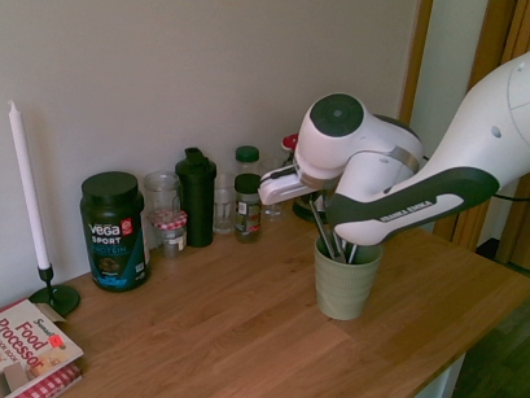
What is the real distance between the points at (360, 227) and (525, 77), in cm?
26.9
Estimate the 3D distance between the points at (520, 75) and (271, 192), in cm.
43.3
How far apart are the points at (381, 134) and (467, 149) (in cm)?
17.4
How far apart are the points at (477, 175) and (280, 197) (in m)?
0.396
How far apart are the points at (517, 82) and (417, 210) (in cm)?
17.8
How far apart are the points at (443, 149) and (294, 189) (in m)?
0.344
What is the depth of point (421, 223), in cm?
62.8
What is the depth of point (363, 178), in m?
0.699
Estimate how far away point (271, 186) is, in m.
0.856
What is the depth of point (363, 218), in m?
0.671
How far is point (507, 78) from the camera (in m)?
0.492
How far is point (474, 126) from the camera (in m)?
0.522
